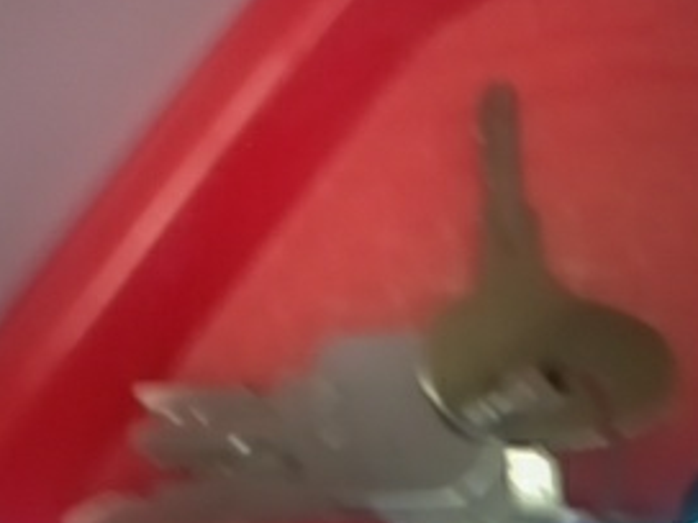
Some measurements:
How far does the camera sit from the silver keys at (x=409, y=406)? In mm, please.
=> Around 107 mm
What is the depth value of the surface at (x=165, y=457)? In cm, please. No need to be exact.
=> Around 12 cm
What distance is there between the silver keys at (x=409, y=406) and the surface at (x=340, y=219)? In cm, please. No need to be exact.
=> Around 3 cm
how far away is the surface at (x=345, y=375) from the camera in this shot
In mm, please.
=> Around 111 mm
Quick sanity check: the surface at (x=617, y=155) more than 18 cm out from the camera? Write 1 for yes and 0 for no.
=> 0
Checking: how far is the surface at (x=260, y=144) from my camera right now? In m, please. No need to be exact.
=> Around 0.11 m
